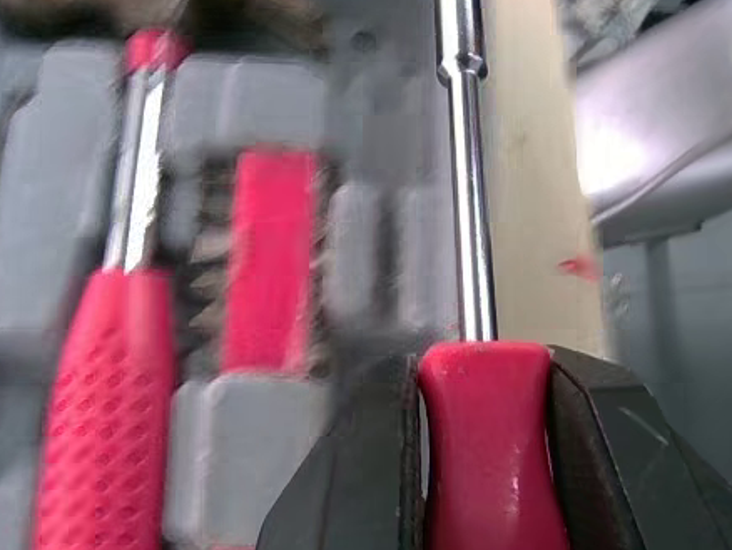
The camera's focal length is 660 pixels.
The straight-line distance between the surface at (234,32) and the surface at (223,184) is 0.037 m.
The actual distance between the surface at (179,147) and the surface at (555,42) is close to 0.092 m.
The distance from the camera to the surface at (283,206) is 0.128 m.
